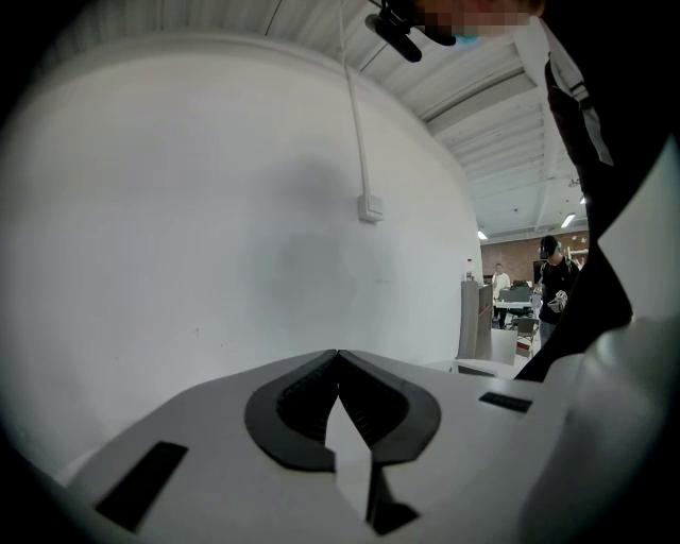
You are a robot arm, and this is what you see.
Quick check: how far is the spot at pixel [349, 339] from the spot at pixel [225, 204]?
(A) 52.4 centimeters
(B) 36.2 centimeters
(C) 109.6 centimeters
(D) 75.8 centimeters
(A) 52.4 centimeters

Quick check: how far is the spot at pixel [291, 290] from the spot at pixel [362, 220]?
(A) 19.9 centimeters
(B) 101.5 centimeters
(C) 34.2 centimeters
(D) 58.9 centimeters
(C) 34.2 centimeters

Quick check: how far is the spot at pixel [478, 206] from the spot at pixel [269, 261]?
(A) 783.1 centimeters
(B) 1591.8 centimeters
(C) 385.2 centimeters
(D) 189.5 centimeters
(C) 385.2 centimeters

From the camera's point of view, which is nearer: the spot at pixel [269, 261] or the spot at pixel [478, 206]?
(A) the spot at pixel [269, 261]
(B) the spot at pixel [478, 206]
(A) the spot at pixel [269, 261]

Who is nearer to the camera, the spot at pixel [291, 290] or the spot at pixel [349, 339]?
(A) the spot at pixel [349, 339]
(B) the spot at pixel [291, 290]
(B) the spot at pixel [291, 290]

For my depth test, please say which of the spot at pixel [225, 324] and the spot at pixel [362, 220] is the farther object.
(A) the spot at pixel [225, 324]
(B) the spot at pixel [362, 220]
(B) the spot at pixel [362, 220]

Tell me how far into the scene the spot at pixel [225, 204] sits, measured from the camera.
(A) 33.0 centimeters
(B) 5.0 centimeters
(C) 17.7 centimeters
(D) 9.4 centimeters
(A) 33.0 centimeters

